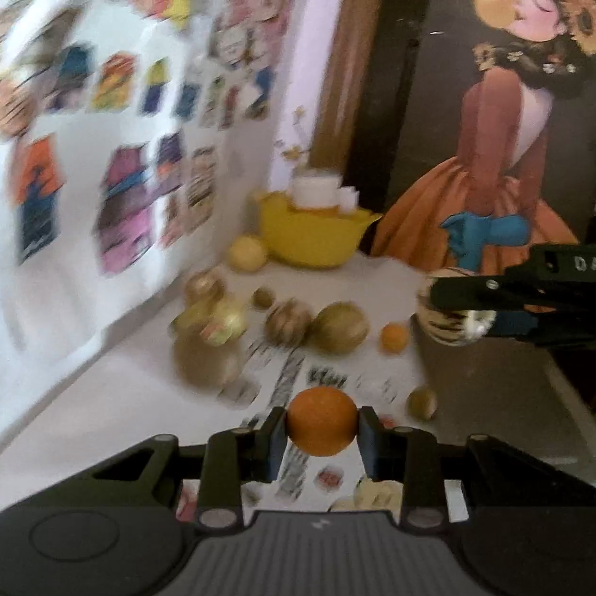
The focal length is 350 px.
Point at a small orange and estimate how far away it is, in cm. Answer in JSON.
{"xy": [322, 415], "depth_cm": 13.8}
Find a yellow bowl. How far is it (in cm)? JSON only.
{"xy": [301, 237], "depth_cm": 53.0}
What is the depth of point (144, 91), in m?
0.219
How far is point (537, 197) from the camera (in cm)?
77.3
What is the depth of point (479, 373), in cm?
39.3
